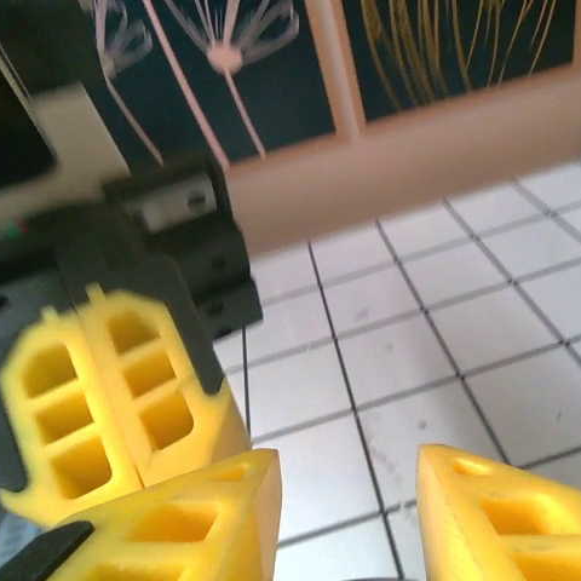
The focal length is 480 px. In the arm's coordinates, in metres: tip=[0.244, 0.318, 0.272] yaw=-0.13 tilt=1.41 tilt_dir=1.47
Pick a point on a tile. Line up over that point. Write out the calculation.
Tile: pixel (546, 410)
Going straight down, the gripper lands: below the picture
Gap right in the picture ~ 0.119 m
Gap up in the picture ~ 0.202 m
Picture right, in the arm's axes = (cos(yaw), sin(yaw)) = (cos(-0.13), sin(-0.13)) = (0.992, -0.130)
Picture up, in the arm's axes = (-sin(yaw), cos(yaw)) = (0.130, 0.992)
Move = gap right * picture right + gap up * picture up = 0.119 * (0.992, -0.130) + 0.202 * (0.130, 0.992) = (0.144, 0.185) m
Goal = tip + move = (0.244, 0.318) + (0.144, 0.185) = (0.388, 0.503) m
Distance to move = sqrt(0.144**2 + 0.185**2) = 0.234 m
Already lined up (within 0.02 m)? 0.234 >= 0.02, so no
